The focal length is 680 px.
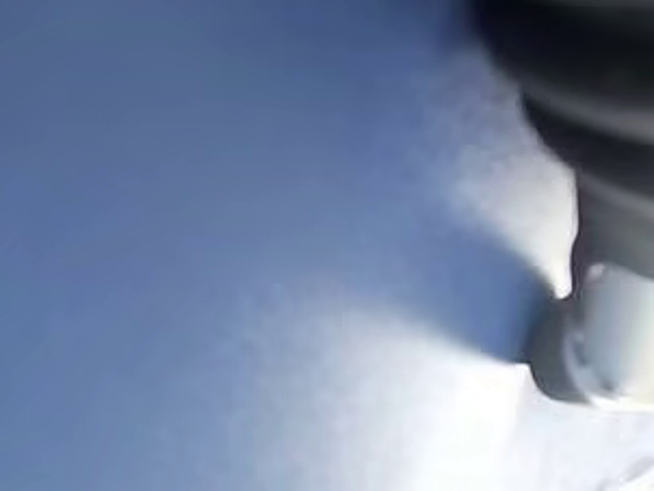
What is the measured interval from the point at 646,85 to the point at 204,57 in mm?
43

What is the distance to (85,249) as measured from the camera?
0.212 ft

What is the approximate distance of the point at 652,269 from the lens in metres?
0.106

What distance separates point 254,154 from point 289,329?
2.5 centimetres

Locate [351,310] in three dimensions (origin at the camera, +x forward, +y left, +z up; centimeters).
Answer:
(9.5, -0.3, -0.9)

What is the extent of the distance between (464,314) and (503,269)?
0.033 ft

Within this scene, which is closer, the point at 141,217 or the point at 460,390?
the point at 141,217

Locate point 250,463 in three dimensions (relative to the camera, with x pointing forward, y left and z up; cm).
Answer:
(9.2, 1.1, -3.0)

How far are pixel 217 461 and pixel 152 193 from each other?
0.040 meters

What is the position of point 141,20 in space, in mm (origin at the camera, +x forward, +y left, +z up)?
(61, 17, 20)

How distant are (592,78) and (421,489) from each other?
7.8cm

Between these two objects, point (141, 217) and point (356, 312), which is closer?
point (141, 217)

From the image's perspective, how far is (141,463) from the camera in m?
0.079

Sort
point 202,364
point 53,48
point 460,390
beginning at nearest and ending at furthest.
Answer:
1. point 53,48
2. point 202,364
3. point 460,390

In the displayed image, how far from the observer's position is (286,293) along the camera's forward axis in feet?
0.282

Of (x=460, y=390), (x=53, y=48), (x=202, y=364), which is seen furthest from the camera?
(x=460, y=390)

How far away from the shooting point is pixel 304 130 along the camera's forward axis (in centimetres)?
7.8

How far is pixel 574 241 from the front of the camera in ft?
0.389

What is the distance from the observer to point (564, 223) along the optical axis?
12.7 centimetres

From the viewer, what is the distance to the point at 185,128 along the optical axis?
2.67 inches

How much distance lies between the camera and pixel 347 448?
0.105 metres

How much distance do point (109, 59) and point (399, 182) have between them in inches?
1.74

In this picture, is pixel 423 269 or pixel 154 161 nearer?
pixel 154 161
